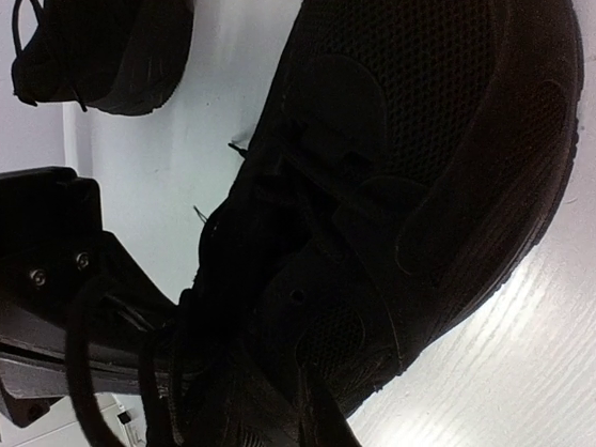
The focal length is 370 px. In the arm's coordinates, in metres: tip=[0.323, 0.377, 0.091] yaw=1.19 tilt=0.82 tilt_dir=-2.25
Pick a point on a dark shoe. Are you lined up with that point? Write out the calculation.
Dark shoe: at (106, 50)
Where the gripper would land if lowered straight down: (279, 375)
Error right in the image ~ -0.170 m
Error up in the image ~ 0.108 m
Image right, in the arm's axes = (cos(yaw), sin(yaw)) = (cos(1.19), sin(1.19)) = (0.372, 0.928)
Image up, in the arm's axes = (-sin(yaw), cos(yaw)) = (-0.928, 0.372)
Move = error right * image right + error up * image up = -0.170 * (0.372, 0.928) + 0.108 * (-0.928, 0.372) = (-0.163, -0.118) m
Goal = tip + move = (0.323, 0.377) + (-0.163, -0.118) = (0.160, 0.259) m
Distance to move = sqrt((-0.163)**2 + (-0.118)**2) = 0.201 m
Lined up (within 0.02 m)? 0.201 >= 0.02, so no
